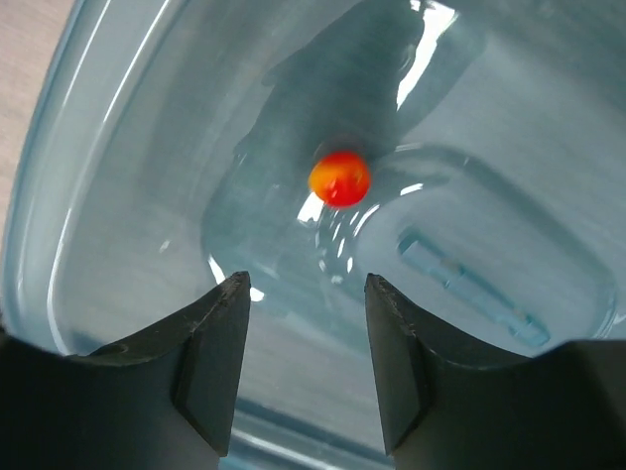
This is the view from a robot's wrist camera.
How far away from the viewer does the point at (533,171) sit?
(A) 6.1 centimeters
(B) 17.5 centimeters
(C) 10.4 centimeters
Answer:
B
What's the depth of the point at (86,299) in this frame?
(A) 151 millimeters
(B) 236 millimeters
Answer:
B
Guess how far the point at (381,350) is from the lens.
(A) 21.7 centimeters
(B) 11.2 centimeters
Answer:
B
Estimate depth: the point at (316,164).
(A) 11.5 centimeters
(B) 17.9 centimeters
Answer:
B
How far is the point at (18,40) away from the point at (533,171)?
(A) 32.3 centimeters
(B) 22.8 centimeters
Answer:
B
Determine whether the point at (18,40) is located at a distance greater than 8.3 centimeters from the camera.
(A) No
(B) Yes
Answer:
B
